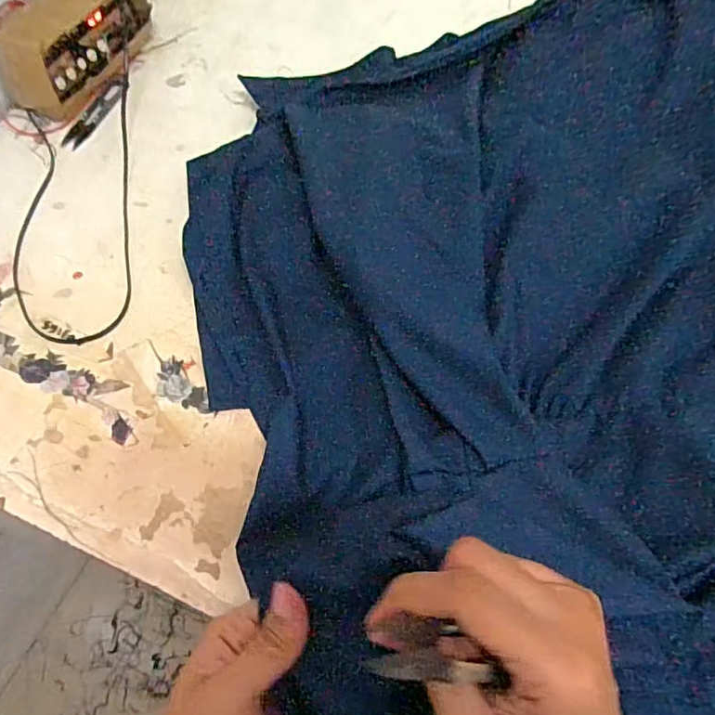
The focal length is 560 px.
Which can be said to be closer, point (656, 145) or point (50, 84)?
point (656, 145)

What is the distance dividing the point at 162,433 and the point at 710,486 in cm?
38.3

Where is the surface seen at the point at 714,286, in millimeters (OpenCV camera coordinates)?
(248, -46, 430)

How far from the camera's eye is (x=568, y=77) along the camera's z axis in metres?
0.55

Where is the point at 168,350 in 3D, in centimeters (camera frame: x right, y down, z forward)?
(-16.0, -0.4, 46.0)

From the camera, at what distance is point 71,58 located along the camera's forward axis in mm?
608

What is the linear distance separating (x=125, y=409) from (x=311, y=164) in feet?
0.88

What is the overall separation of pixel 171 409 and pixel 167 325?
82mm

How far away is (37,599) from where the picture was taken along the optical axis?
3.079ft

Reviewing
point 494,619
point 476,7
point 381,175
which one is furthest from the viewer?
point 476,7

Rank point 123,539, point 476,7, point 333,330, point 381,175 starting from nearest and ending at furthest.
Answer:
1. point 123,539
2. point 333,330
3. point 381,175
4. point 476,7

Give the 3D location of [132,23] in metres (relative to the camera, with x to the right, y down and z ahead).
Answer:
(-0.257, -0.371, 0.655)

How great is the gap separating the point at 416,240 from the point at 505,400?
0.484 feet

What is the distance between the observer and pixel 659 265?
447mm

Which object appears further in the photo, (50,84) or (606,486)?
(50,84)

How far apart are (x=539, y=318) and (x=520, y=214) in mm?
90

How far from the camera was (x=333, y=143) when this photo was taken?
20.69 inches

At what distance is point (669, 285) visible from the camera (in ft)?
1.44

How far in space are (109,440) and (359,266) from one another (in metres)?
0.24

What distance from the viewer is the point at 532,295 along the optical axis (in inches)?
17.64

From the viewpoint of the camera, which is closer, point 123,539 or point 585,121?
point 123,539

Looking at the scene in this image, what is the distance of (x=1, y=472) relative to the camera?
395 millimetres

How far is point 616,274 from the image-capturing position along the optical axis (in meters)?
0.45
